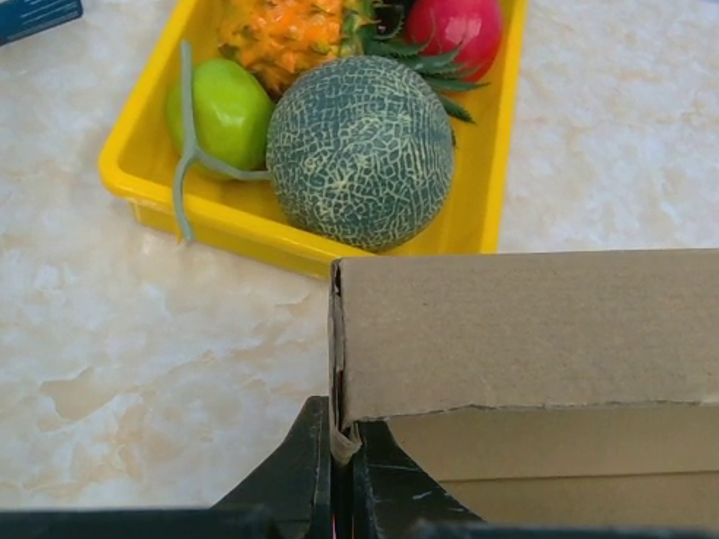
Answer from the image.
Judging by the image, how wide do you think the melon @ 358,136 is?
11.2 cm
